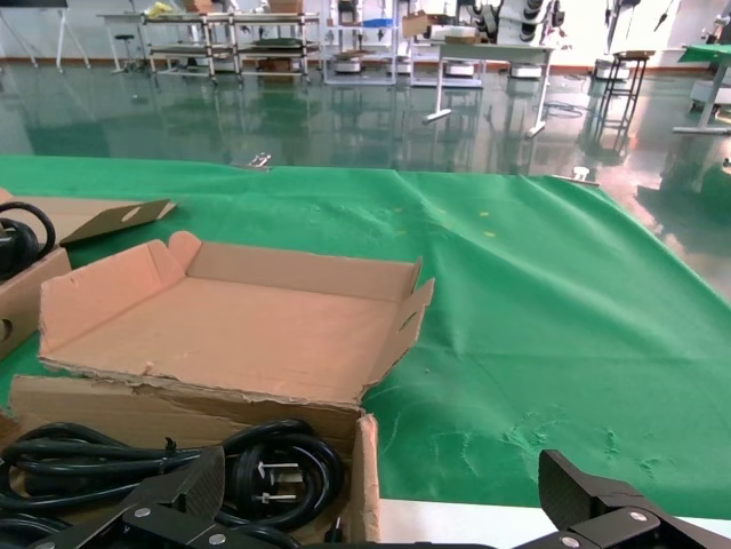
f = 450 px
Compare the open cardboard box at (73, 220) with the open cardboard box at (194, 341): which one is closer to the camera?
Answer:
open cardboard box at (194, 341)
